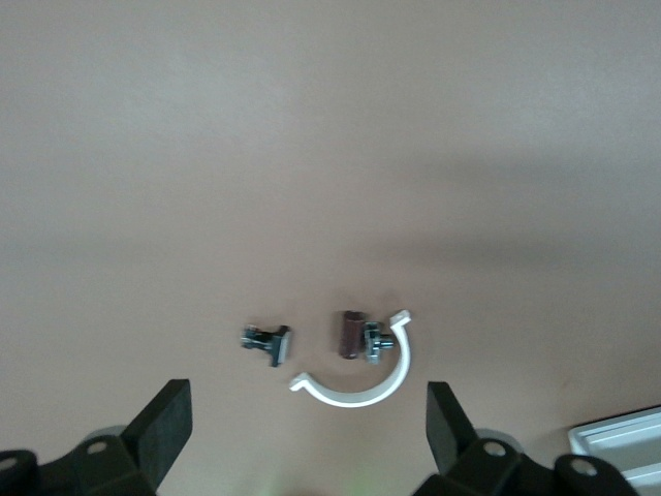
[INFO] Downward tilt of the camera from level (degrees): 74
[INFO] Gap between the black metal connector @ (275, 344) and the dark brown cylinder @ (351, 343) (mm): 70
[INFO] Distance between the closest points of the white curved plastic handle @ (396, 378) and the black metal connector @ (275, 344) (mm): 37
